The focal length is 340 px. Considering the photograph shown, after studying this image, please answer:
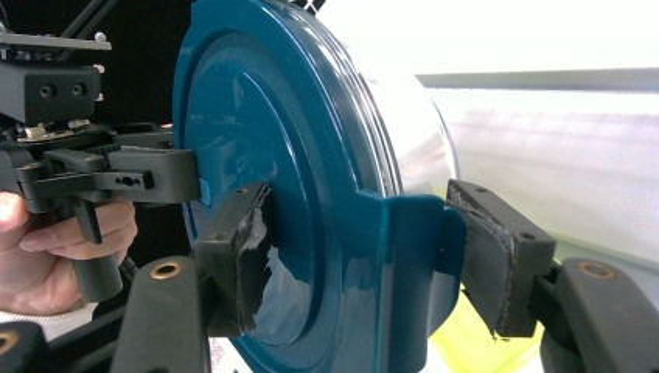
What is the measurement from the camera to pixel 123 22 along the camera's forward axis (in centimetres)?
95.2

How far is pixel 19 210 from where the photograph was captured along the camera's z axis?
172mm

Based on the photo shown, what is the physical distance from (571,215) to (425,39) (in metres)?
0.375

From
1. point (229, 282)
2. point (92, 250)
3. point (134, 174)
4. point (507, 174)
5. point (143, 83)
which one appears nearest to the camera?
point (229, 282)

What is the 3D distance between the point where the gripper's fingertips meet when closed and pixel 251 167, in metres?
0.037

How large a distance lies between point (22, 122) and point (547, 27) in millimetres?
511

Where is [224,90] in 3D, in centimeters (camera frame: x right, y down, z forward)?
(-3.9, -3.5, 12.5)

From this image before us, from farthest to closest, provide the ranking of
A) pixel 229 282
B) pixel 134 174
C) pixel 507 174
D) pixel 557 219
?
1. pixel 507 174
2. pixel 557 219
3. pixel 134 174
4. pixel 229 282

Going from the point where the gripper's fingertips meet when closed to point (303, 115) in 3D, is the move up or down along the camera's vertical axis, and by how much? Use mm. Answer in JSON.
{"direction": "up", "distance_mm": 23}

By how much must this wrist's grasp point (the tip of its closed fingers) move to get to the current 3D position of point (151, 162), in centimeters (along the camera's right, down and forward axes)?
(-9.8, -1.8, 5.6)

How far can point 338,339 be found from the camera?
0.084 meters

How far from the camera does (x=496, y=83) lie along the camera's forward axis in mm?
411

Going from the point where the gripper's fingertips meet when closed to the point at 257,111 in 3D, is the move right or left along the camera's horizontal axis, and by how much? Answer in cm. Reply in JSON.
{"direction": "left", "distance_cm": 3.0}

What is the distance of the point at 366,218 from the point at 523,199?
304 millimetres

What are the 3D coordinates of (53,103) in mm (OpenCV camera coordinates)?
(-147, -44, 179)

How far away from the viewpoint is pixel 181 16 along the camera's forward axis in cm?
105.0

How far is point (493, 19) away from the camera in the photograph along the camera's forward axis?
1.553ft

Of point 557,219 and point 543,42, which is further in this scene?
point 543,42

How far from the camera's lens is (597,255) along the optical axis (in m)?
0.269

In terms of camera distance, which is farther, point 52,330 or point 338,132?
point 52,330

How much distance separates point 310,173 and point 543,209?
29.5cm

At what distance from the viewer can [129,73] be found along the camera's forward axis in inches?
40.39

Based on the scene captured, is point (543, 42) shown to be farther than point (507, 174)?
Yes

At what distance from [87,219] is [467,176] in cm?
33.7

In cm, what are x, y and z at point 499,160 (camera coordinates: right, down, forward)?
(17.9, -2.6, 35.2)

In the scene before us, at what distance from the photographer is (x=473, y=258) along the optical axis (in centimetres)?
7.8

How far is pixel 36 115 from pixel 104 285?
0.114 metres
